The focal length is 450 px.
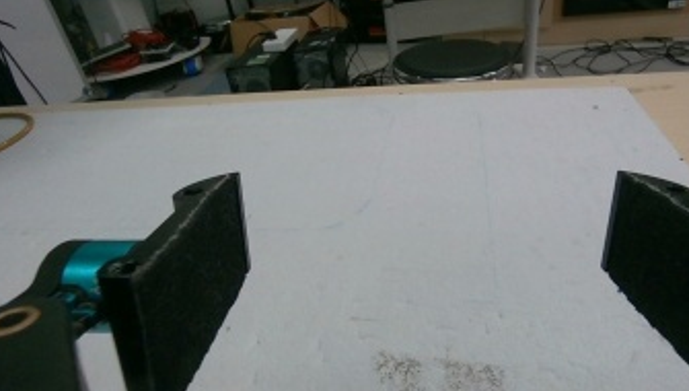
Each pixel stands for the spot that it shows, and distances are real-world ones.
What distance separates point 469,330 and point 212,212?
0.141m

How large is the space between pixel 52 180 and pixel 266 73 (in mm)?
1279

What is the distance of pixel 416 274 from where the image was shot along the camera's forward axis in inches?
8.80

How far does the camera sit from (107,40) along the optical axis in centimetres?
278.6

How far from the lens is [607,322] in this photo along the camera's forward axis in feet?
0.599

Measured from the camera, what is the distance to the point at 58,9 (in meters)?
2.584

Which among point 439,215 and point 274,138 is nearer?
point 439,215

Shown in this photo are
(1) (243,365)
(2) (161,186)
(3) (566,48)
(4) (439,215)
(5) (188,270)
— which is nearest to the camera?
(5) (188,270)

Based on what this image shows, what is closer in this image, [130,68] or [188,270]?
[188,270]

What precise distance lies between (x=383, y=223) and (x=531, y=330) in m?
0.103

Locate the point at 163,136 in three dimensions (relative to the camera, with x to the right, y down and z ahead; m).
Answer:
(-0.160, -0.053, 0.409)

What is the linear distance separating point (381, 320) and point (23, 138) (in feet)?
1.390

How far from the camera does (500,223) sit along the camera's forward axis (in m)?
0.245

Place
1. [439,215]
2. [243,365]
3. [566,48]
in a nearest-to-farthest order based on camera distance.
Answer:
[243,365] < [439,215] < [566,48]

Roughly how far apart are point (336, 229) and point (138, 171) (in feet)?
0.610

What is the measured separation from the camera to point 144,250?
74 millimetres

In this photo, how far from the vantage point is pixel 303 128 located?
0.382 metres

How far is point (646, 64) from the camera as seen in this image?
1961 mm

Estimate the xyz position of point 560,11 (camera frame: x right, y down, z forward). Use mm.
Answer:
(1175, -1002, 2305)

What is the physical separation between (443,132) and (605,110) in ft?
0.432

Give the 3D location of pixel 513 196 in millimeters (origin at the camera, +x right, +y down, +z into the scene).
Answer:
(102, 1, 263)

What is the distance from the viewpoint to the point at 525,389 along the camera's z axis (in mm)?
166

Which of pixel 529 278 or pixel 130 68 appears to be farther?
pixel 130 68
